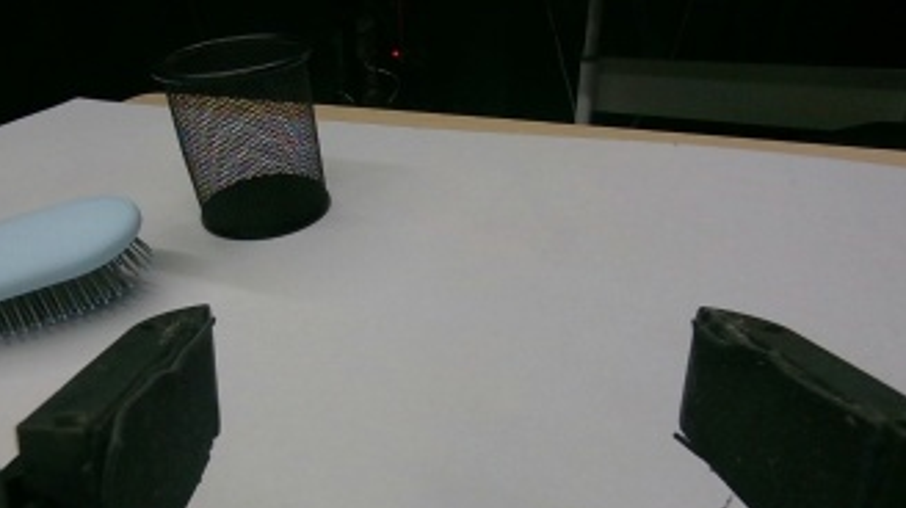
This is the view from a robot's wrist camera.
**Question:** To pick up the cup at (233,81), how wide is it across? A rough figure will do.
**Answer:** 8 centimetres.

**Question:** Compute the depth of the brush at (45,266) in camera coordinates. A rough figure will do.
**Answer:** 27 centimetres.

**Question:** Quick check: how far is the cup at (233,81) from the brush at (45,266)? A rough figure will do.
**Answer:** 13 centimetres.

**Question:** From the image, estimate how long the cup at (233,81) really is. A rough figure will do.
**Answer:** 12 centimetres.

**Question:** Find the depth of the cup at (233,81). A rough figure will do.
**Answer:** 31 centimetres.

